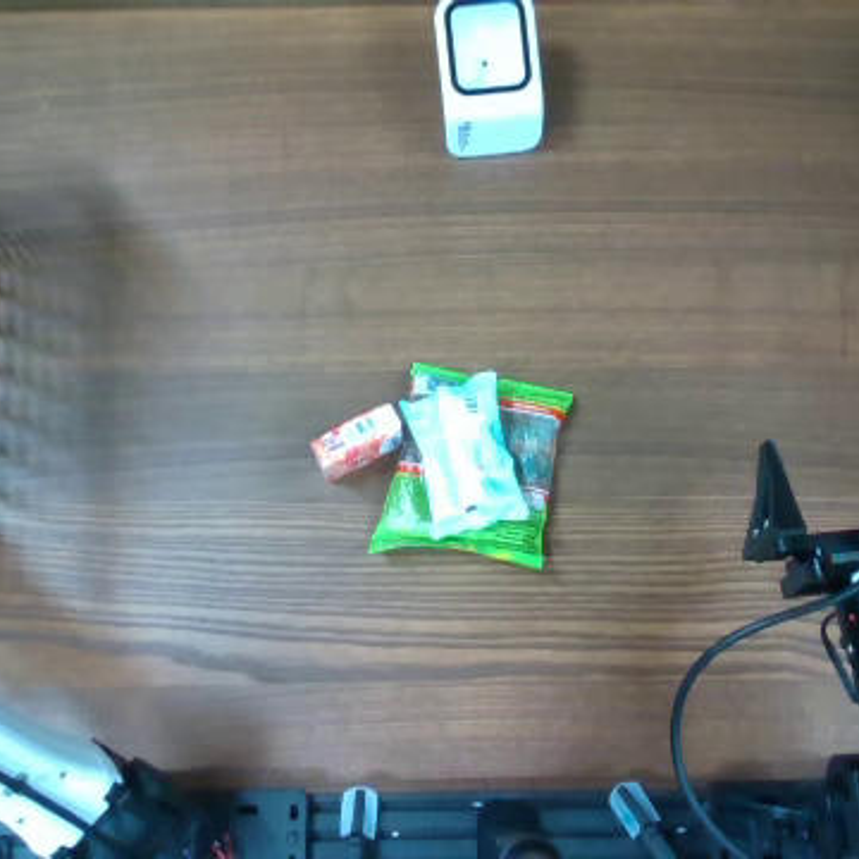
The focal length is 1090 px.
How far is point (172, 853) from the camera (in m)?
0.737
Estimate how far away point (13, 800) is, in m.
0.630
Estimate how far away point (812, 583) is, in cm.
70.3
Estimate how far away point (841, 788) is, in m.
0.704
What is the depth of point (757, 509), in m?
0.736
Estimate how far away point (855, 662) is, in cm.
68.5
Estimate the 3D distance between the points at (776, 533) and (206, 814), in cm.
42.4
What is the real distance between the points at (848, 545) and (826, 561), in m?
0.019
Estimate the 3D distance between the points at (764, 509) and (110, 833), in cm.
47.0
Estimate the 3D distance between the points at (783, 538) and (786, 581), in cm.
5.7
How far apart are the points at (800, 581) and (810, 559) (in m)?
0.024
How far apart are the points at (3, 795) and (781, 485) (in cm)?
50.8
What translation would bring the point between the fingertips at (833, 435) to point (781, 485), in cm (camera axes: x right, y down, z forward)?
-4.7, 3.2, -3.8
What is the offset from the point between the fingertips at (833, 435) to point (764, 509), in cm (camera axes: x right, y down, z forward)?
-4.9, 5.0, -0.8
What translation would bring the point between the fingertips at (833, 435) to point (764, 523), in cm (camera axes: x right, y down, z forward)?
-5.0, 6.0, -0.8
